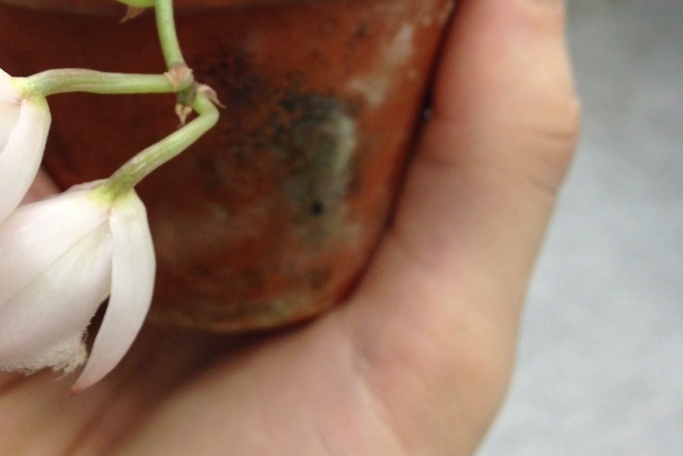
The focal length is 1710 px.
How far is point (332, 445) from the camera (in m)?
0.287
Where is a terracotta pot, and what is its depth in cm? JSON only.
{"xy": [264, 63], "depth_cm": 25.5}
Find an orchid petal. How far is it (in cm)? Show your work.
Pixel: (122, 288)
Edges: (95, 383), (137, 196)
Apparent size = √((137 - 95)² + (383 - 196)²) = 192 px
True size ≈ 2.3 cm
Distance = focal length · true size / apparent size = 1710 · 2.3 / 192 = 20.5 cm
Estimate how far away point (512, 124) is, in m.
0.289
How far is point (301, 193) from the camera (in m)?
0.271
